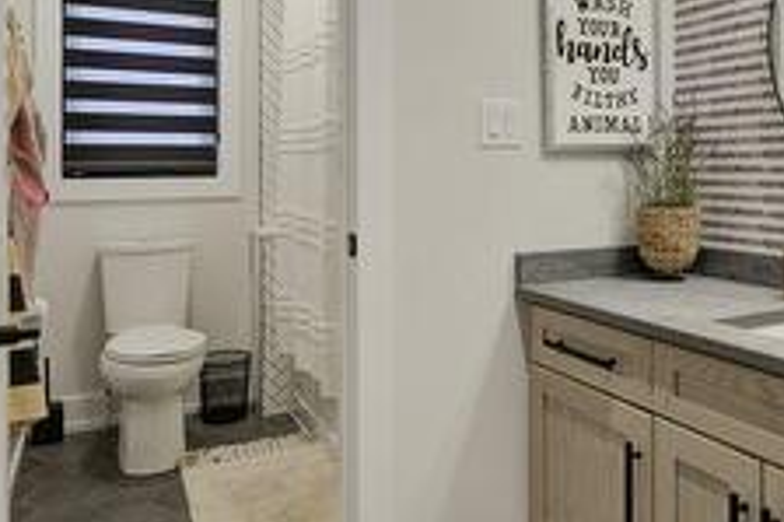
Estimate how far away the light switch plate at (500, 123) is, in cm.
192.9
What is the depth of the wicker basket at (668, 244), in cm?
198.6
